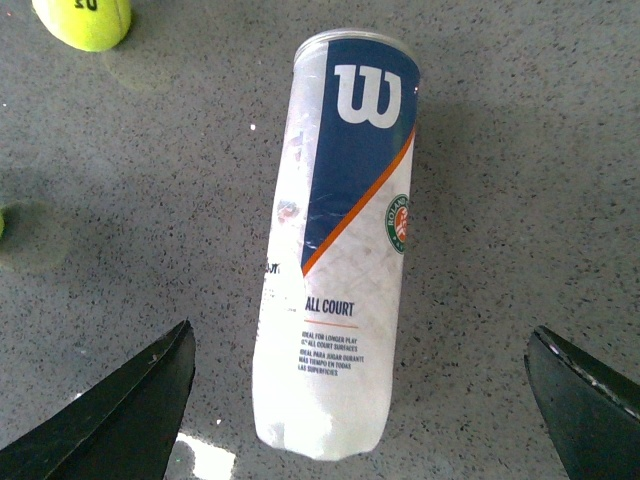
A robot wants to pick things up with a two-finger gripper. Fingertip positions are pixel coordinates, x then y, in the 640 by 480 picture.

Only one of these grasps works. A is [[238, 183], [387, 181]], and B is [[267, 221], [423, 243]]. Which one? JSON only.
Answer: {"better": "B", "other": "finger_hits_object"}

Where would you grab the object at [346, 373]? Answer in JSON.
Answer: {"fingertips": [[265, 235], [427, 247]]}

